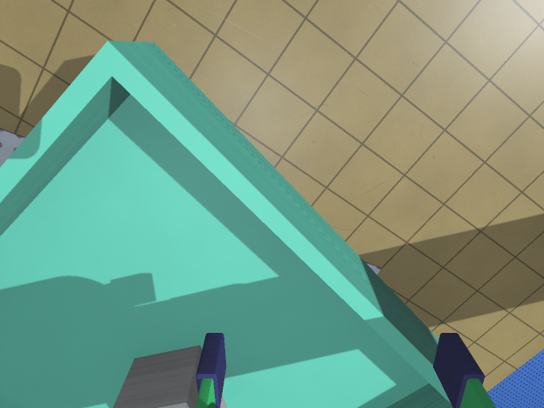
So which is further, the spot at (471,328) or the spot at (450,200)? the spot at (471,328)
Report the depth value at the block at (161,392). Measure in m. about 0.201m
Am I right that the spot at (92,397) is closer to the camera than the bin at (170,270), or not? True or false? false
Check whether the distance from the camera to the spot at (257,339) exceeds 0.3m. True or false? false
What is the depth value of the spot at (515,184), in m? about 0.188m
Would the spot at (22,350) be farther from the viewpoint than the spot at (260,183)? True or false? true
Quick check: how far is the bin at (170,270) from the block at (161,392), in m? about 0.067m
